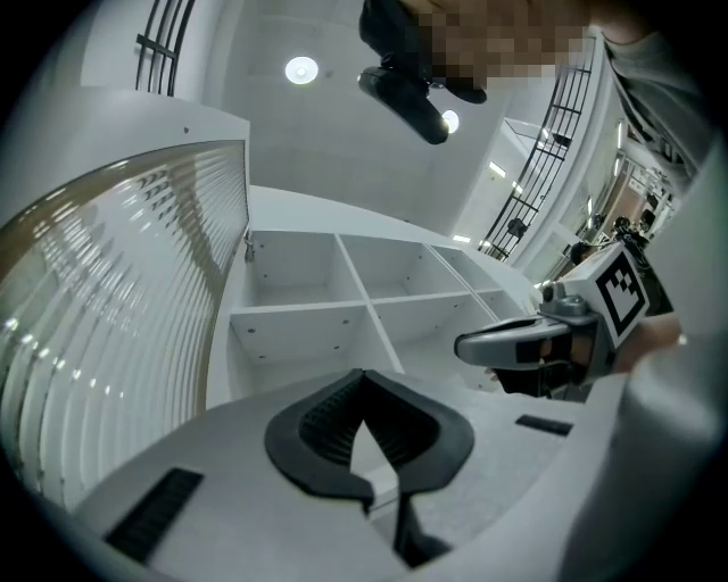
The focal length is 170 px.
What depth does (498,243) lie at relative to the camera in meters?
4.189

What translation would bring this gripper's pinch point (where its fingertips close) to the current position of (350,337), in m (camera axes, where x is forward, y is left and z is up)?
(0.327, 0.040, -0.073)

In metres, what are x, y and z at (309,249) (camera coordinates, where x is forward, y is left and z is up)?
(0.563, 0.181, 0.134)

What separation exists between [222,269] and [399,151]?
5148mm

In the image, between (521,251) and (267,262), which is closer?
(267,262)

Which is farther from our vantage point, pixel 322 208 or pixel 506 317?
pixel 322 208

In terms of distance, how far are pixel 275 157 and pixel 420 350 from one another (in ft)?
15.133

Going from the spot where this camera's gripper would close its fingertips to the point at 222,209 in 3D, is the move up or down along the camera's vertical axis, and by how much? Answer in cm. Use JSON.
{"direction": "up", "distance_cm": 18.5}

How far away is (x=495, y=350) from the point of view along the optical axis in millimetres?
124

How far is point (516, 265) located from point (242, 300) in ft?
16.573

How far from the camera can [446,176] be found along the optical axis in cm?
419.3

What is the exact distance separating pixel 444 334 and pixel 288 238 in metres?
0.669

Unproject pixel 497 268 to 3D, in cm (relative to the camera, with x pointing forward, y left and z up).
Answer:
(161.3, -149.2, 22.2)

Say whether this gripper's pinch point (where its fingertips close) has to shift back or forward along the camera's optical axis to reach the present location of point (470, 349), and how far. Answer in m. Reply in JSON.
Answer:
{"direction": "forward", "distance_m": 0.032}

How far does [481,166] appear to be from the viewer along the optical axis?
3685mm

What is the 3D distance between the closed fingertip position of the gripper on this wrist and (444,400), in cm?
5.9

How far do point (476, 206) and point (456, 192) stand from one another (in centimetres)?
92.2

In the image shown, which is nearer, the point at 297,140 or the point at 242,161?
the point at 242,161

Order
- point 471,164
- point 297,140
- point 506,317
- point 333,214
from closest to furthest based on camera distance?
point 506,317 < point 333,214 < point 297,140 < point 471,164

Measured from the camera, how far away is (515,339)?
0.365 feet

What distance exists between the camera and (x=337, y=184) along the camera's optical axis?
13.231ft

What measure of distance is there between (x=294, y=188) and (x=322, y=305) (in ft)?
14.947

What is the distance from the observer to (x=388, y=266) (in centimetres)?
75.3

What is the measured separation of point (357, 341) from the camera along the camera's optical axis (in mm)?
411

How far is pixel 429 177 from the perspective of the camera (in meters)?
4.353

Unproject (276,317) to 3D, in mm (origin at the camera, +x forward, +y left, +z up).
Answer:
(291, 157, -53)

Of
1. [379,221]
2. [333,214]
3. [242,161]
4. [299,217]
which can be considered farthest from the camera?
[379,221]
